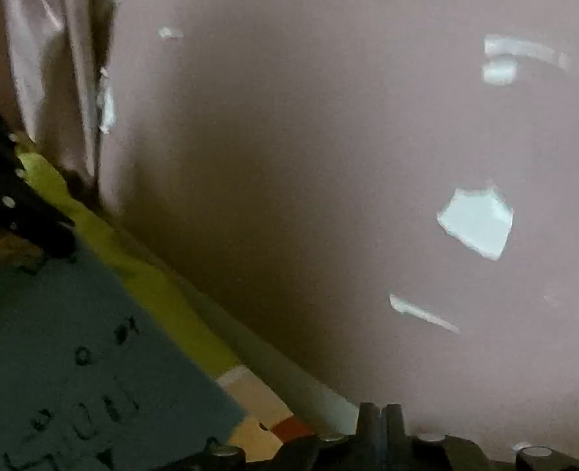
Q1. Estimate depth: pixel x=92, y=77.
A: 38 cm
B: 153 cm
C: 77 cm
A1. A: 38 cm

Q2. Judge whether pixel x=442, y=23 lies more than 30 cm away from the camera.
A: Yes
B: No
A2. B: No

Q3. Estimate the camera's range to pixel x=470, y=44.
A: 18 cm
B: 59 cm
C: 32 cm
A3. A: 18 cm

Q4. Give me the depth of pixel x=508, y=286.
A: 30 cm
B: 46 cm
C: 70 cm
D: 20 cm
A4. D: 20 cm

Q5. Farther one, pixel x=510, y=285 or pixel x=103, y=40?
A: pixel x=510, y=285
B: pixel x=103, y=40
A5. B: pixel x=103, y=40

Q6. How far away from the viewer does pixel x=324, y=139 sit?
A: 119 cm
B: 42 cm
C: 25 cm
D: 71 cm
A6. C: 25 cm

